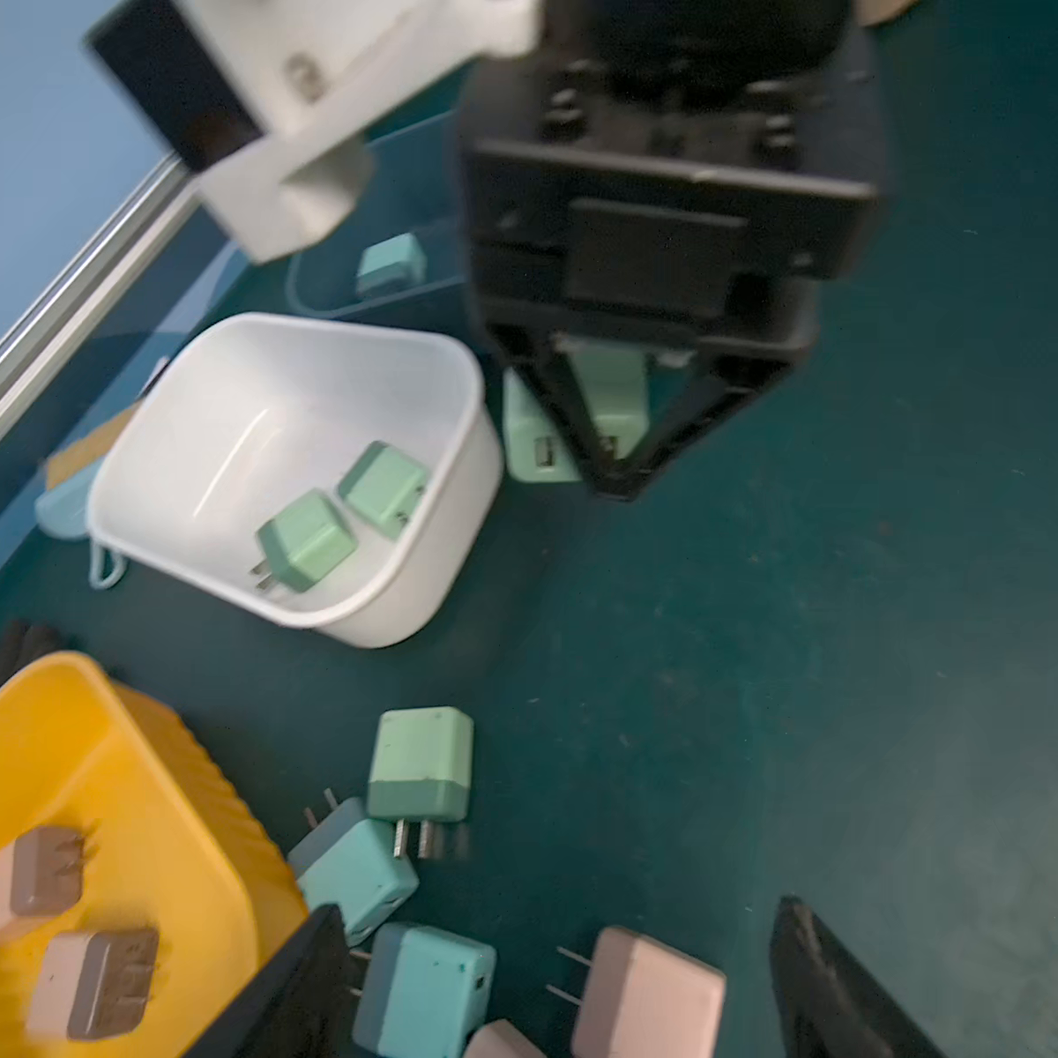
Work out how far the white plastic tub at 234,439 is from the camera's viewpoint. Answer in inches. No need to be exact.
16 in
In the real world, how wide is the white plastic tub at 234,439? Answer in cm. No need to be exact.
16 cm
